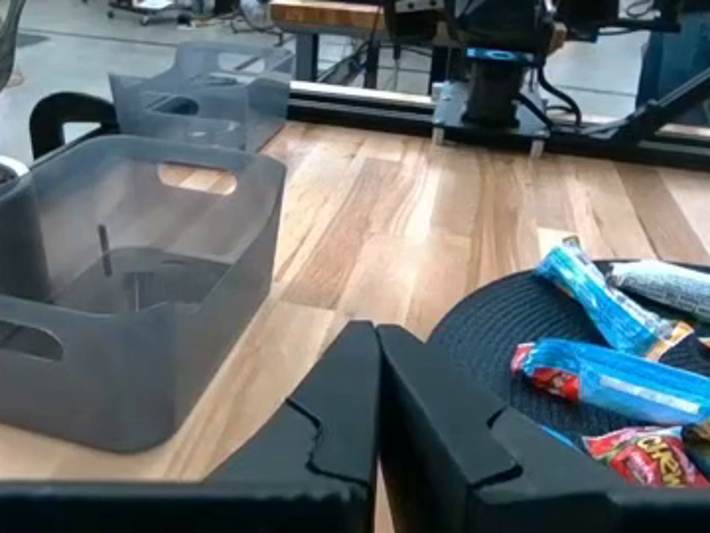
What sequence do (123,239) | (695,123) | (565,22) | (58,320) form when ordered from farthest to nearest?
(695,123)
(565,22)
(123,239)
(58,320)

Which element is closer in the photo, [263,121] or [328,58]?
[263,121]

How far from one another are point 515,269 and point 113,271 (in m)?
0.288

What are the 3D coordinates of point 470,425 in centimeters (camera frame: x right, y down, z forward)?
(1.2, 1.7, 7.0)

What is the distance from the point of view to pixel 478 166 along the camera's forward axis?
66.7cm

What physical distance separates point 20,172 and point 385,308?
0.245 meters

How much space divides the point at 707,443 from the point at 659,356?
75mm

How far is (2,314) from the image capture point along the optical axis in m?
0.261

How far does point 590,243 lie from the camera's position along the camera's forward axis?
1.727 feet

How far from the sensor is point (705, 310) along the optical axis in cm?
41.7

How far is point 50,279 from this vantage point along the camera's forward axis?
0.398 m

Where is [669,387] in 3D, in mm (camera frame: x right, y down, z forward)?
(150, 58, 312)

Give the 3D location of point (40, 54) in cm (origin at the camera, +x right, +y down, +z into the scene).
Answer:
(-204.9, -137.9, 400.4)

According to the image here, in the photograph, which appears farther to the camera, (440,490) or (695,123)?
(695,123)

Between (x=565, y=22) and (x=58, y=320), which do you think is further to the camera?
(x=565, y=22)

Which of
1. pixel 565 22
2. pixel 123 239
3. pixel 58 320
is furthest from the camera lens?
pixel 565 22

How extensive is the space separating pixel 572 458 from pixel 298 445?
27mm

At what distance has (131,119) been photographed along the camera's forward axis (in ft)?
1.963

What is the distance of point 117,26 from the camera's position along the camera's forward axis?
491.1cm

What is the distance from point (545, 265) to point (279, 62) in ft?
1.355

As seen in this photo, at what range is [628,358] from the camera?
335 millimetres

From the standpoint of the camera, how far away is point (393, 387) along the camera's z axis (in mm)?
85

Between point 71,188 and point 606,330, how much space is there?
1.125ft
